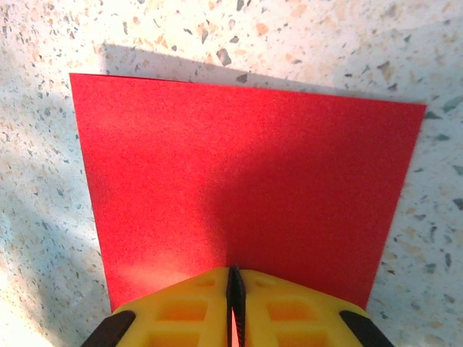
1. what correction lines the end effector up with the red paper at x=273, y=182? horizontal and vertical
Right by 0.4 in; up by 1.5 in
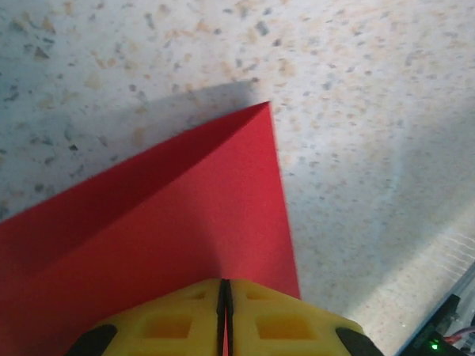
2. what correction lines the end effector up with the red paper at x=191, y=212? horizontal and vertical
Left by 0.4 in; up by 1.0 in
